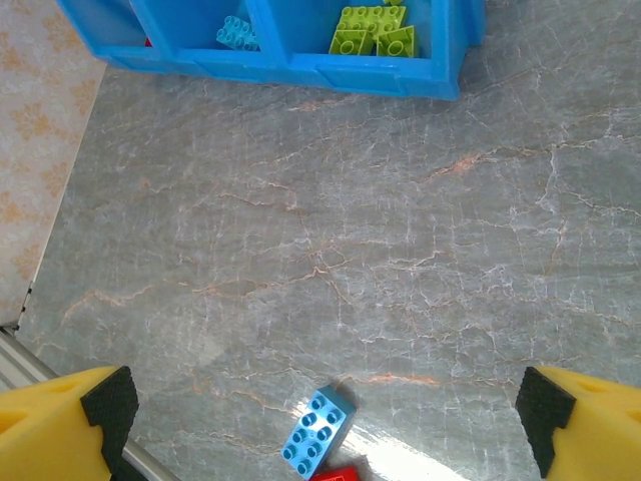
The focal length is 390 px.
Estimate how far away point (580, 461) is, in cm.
7.3
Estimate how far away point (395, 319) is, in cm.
31.2
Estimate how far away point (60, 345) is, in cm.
51.2
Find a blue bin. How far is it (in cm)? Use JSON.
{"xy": [294, 30], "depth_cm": 33.1}
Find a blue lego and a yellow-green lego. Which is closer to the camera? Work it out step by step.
Blue lego: at (326, 418), depth ≈ 30.1 cm
Yellow-green lego: at (379, 20), depth ≈ 35.0 cm
Comparison: 30.1 < 35.0
Closer to the camera: blue lego
